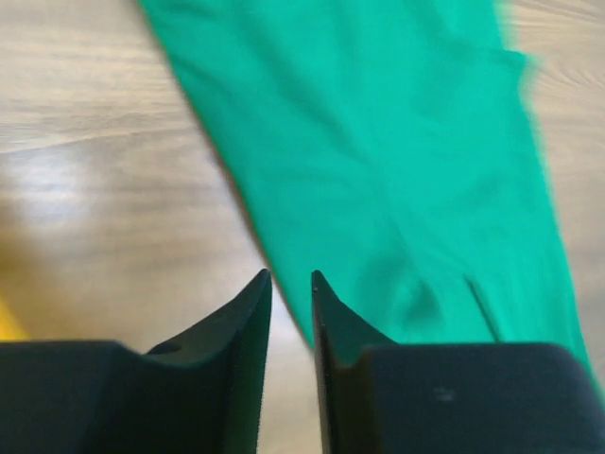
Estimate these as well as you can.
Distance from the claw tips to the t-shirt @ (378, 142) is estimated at thirteen centimetres.
